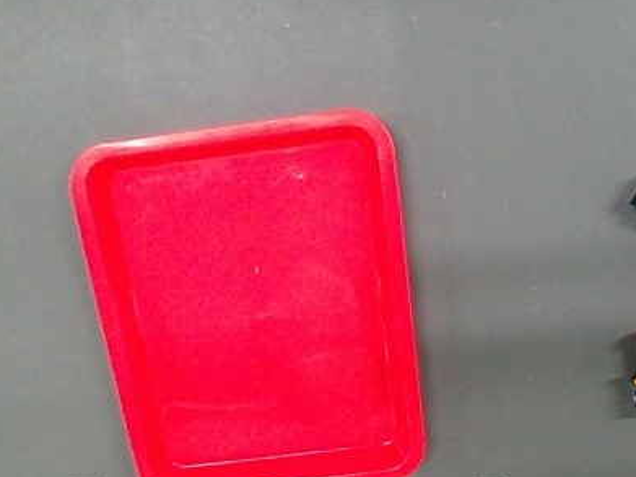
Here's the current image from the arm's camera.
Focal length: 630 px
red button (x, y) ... Not in frame
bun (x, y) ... Not visible
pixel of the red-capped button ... Not visible
